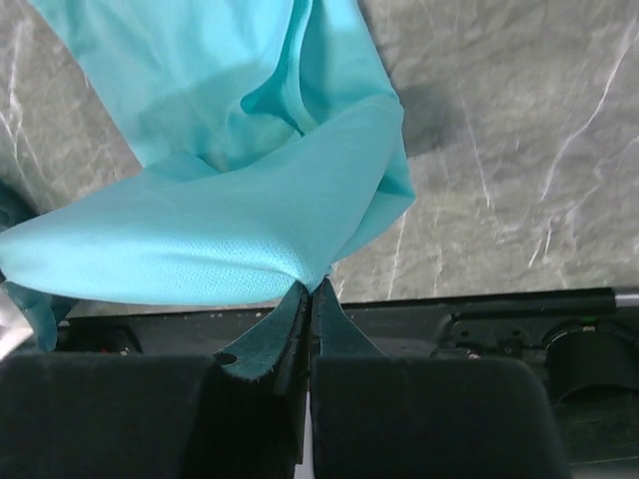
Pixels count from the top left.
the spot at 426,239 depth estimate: 31 centimetres
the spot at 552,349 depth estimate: 29 centimetres
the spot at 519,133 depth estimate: 25 centimetres
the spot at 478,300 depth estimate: 33 centimetres
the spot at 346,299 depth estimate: 37 centimetres
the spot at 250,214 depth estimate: 15 centimetres
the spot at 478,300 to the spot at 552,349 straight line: 6 centimetres
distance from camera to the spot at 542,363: 32 centimetres
